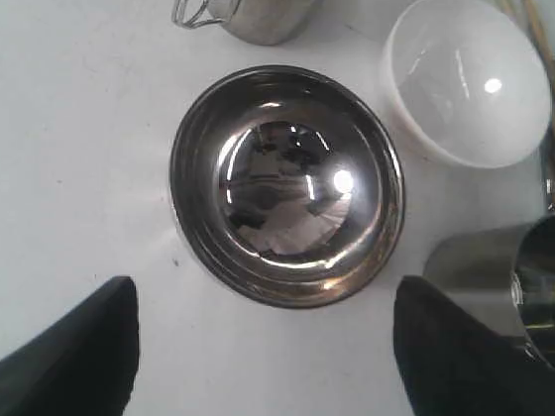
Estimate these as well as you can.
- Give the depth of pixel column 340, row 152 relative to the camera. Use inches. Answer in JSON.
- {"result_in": 10.9}
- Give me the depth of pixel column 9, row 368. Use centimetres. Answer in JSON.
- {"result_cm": 7.7}
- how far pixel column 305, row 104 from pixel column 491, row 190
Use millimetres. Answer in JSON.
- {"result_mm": 165}
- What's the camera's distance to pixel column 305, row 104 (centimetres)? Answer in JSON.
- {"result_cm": 26.6}
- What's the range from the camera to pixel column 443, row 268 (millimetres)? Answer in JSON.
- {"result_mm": 300}
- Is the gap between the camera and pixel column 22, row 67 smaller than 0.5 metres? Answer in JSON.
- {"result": true}
